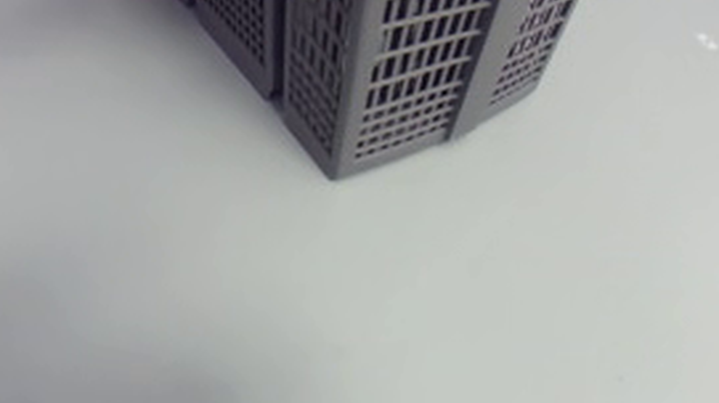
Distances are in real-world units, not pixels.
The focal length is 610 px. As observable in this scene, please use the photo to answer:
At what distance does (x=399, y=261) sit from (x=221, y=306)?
3.17 inches

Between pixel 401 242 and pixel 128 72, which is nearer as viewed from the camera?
pixel 401 242

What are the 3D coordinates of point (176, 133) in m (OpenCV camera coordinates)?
(-0.091, -0.036, 0.294)

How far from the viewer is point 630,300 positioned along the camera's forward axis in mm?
271

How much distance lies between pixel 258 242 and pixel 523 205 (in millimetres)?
132

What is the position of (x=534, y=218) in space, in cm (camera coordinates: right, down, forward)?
(8.7, 0.7, 29.1)

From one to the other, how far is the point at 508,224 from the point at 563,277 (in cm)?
3.7

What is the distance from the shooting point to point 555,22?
0.29 metres

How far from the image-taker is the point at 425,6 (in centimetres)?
21.5

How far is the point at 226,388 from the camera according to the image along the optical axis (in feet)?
0.73

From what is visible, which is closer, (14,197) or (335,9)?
(335,9)

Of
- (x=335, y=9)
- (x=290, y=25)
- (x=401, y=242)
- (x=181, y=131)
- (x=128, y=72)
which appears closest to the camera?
(x=335, y=9)

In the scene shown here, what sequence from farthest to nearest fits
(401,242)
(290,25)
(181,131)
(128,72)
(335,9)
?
(128,72), (181,131), (401,242), (290,25), (335,9)

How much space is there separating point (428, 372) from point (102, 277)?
0.14 metres

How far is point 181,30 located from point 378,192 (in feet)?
0.53

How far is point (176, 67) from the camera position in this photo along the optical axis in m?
0.32

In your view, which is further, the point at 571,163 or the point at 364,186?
the point at 571,163

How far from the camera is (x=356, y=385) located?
23.1 centimetres

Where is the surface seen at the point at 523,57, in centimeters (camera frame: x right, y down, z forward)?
(8.5, -7.6, 30.1)

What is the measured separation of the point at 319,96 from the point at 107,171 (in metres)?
0.11

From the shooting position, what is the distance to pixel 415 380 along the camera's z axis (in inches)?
9.26

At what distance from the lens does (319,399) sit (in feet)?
0.74

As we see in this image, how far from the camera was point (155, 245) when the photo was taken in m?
0.26
